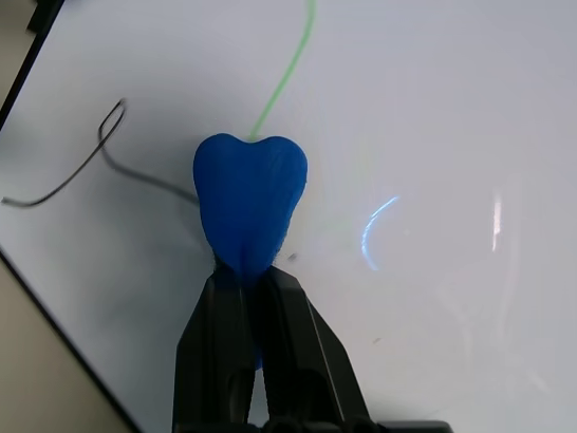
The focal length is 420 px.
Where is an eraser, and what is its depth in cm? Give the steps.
Position in the image: (250, 205)
Edge pixels: (244, 281), (251, 143)
Size in pixels = √((251 − 244)² + (281 − 143)²) = 138 px
Real size ≈ 4.0 cm
Depth = focal length × real size ÷ size in pixels = 420 × 4.0 ÷ 138 = 12.2 cm
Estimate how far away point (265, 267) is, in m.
0.120
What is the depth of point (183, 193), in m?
0.163
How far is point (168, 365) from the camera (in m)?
0.181
